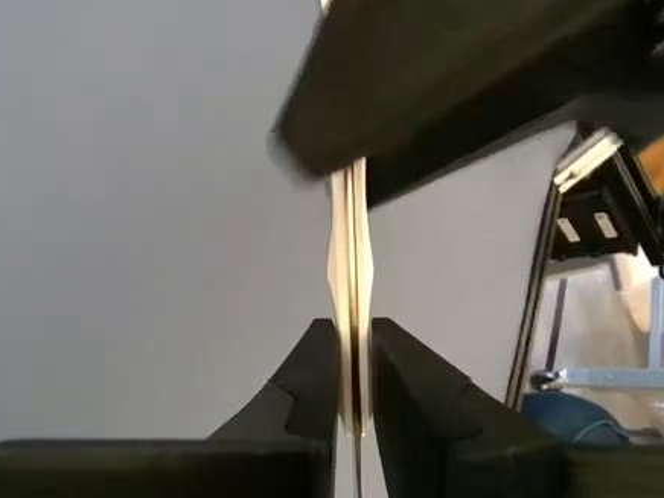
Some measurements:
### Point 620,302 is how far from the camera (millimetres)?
I'd estimate 2882 millimetres.

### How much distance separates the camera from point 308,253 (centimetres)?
Maybe 25.7 centimetres.

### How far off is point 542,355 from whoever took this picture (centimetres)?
Depth: 221.2 centimetres.

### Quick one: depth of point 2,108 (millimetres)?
About 166 millimetres.

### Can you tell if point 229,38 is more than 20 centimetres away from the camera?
Yes.

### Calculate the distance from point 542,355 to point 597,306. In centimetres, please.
Straight line: 74.7 centimetres.

